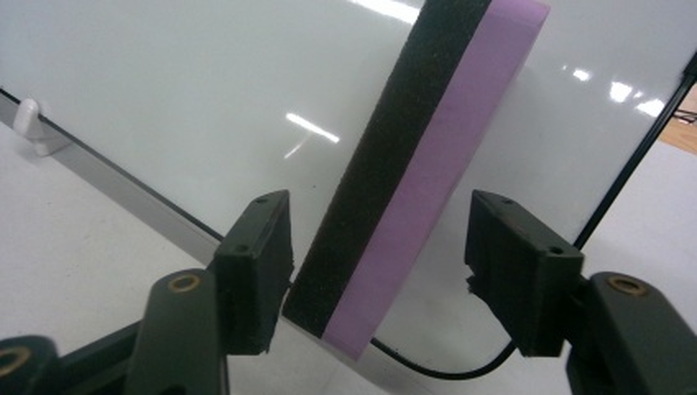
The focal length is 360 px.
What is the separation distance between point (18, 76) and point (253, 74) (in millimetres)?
166

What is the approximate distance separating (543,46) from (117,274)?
0.217 meters

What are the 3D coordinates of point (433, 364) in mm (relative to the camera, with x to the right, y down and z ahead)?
(35, 68, 144)

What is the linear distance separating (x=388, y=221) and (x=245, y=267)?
42 millimetres

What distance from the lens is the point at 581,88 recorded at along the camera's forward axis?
0.120m

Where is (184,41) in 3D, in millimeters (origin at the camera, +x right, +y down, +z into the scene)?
(-78, -74, 170)

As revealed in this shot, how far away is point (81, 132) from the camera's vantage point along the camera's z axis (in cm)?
20.0

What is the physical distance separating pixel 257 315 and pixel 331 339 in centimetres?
4.0

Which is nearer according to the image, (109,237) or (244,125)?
(244,125)

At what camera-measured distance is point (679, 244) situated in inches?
9.51

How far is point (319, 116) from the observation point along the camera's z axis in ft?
0.494

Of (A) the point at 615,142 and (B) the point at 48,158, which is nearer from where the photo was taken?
(A) the point at 615,142

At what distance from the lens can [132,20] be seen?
180mm

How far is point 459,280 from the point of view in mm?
138

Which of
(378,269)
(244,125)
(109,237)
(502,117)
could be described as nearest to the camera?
(378,269)

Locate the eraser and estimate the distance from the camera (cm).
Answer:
[426,155], 9.3 cm

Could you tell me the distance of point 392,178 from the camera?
9.6cm

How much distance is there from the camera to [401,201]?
96 mm
